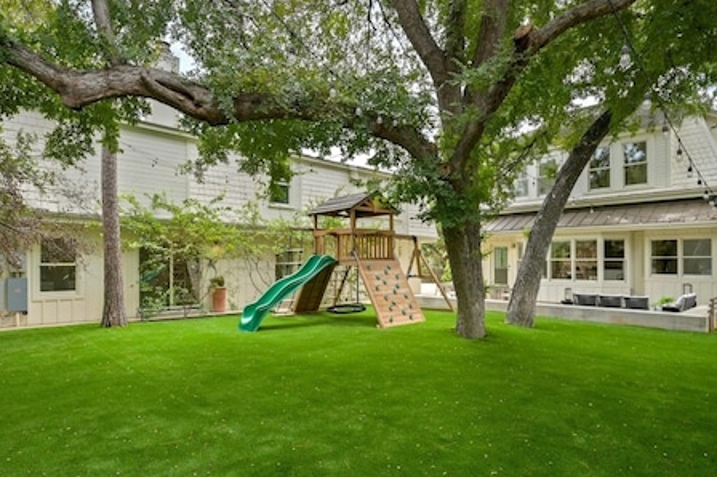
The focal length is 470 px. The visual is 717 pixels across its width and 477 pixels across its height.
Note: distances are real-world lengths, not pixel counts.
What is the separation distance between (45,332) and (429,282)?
498 inches

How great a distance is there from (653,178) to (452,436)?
14490mm

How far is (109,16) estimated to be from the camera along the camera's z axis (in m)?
6.25

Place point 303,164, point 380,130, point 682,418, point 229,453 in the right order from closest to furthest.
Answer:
point 229,453 < point 682,418 < point 380,130 < point 303,164

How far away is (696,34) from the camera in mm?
6455

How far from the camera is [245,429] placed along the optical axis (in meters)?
4.19

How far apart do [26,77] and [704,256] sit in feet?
55.9

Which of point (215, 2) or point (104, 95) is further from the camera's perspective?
point (215, 2)

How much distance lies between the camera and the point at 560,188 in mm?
10610

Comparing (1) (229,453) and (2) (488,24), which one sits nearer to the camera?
(1) (229,453)

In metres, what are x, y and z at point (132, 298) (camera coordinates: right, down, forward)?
(-6.53, 1.75, 13.26)

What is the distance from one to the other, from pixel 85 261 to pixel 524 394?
11.7 meters

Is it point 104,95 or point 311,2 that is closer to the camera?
point 104,95

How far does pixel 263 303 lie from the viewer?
35.8 ft

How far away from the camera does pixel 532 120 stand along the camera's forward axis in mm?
10338

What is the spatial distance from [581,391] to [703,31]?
494 centimetres

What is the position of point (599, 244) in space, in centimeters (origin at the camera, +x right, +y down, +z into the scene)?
(800, 22, 1576)

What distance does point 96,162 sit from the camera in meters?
12.9

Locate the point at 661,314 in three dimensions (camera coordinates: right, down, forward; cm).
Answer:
(715, 182, 1111)

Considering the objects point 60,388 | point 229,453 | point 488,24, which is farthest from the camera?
point 488,24

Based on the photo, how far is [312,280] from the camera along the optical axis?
43.5 feet

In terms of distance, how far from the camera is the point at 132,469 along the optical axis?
334 cm

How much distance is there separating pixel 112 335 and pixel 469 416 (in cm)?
828
